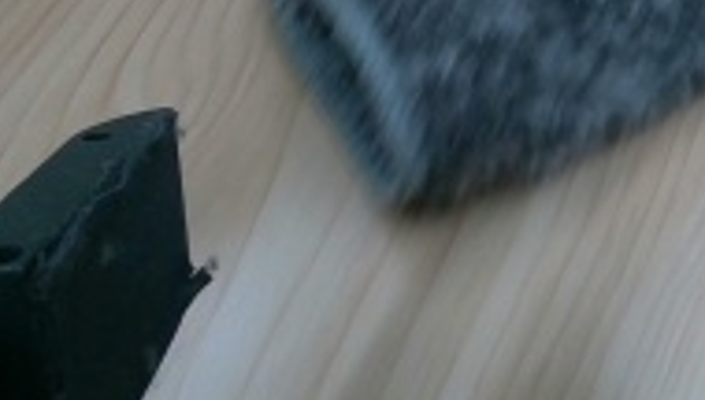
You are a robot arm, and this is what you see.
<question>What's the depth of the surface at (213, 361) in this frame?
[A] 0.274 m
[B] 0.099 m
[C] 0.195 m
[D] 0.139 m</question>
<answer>D</answer>
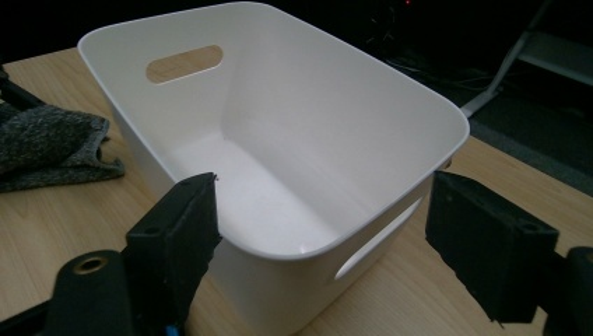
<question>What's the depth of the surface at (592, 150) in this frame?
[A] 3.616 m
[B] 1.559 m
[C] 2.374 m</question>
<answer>B</answer>
